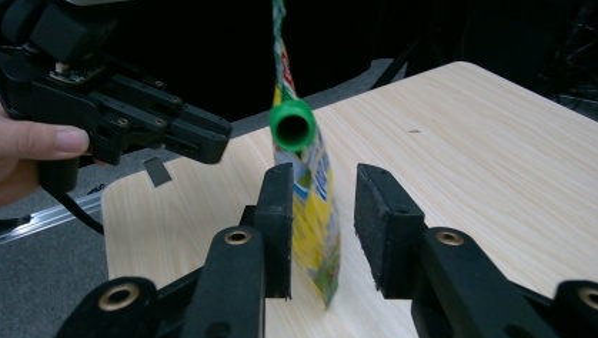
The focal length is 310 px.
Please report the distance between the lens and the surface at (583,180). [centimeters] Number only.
34.0
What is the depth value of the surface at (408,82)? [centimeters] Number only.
49.6
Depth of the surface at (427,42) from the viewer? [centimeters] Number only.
133.0
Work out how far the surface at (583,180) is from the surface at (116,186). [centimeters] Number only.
52.7
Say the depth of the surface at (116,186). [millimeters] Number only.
360
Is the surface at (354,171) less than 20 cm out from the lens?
No.
